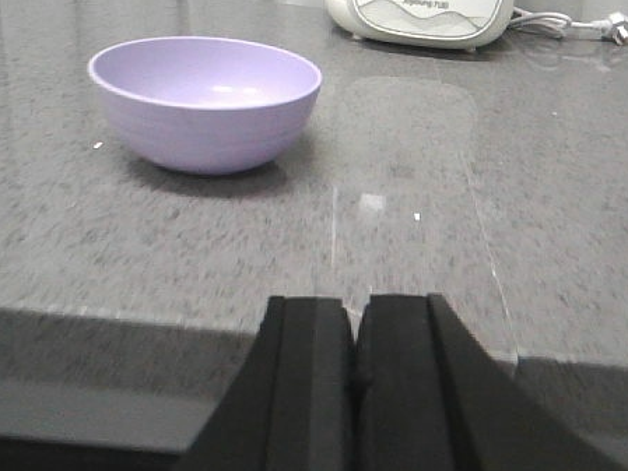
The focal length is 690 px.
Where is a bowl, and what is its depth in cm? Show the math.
Location: (176, 125)
Edge pixels: (102, 105), (312, 105)
Span in pixels = 312 − 102 = 210 px
True span ≈ 11.4 cm
Depth = focal length × true span ÷ span in pixels = 690 × 11.4 ÷ 210 = 37.5 cm
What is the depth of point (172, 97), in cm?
45.6
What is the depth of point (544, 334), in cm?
31.0
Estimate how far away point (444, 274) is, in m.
0.345
